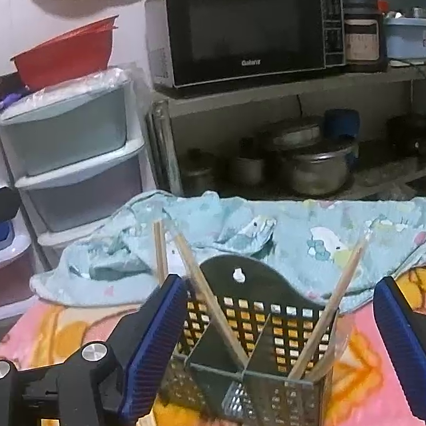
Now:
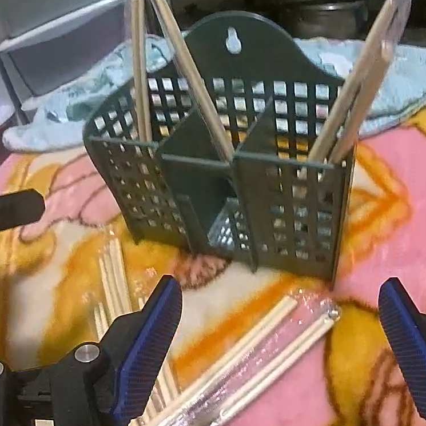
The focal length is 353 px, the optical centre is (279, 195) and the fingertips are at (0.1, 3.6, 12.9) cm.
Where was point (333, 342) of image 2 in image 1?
out of view
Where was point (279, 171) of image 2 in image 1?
[276, 382]
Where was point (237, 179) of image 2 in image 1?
[245, 383]
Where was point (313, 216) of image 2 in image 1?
[301, 396]
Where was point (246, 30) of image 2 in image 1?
[248, 268]
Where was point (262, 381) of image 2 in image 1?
out of view
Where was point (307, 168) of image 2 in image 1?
[295, 383]
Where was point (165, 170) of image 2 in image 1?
[191, 371]
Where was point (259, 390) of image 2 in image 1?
out of view
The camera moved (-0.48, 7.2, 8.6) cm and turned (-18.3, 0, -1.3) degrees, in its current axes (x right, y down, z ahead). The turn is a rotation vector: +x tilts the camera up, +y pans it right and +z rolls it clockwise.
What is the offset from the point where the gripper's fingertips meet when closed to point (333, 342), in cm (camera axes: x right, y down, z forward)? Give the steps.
Match in image 1: out of view, so can't triangulate
Depth: about 20.9 cm
Right of the camera: about 3.4 cm
Down from the camera: about 9.4 cm
From the fingertips = (right, down, depth) - fingertips = (3.4, 9.4, 20.9) - (0.1, 3.6, 12.9) = (3.3, 5.8, 8.0) cm
If I closed now, would that point be between the fingertips? no
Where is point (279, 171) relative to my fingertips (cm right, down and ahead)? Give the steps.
Match in image 1: (276, 382)
Lens distortion: too large to triangulate
Depth: about 18.3 cm
Right of the camera = (x - centre x) * depth / focal length = (279 - 279) * 18.3 / 353 = 0.0 cm
Down from the camera = (y - centre y) * depth / focal length = (171 - 195) * 18.3 / 353 = -1.2 cm
From the fingertips = (right, down, depth) - fingertips = (0.0, -1.2, 18.3) - (0.1, 3.6, 12.9) = (-0.1, -4.8, 5.4) cm
If I closed now, would that point be between the fingertips? no
